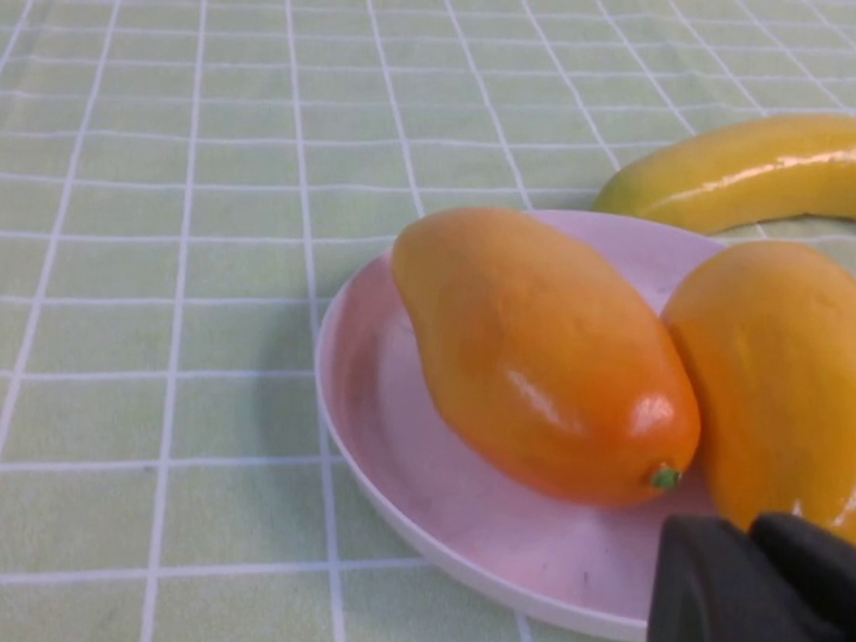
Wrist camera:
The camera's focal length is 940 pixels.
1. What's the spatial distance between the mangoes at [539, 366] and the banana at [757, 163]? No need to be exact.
The distance is about 21 cm.
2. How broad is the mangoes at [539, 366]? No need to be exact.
That'd be about 7 cm.
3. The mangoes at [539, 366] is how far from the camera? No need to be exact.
It's about 24 cm away.
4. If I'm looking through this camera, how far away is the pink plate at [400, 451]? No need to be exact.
About 29 cm.
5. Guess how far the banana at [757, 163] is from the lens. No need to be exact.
Its depth is about 39 cm.
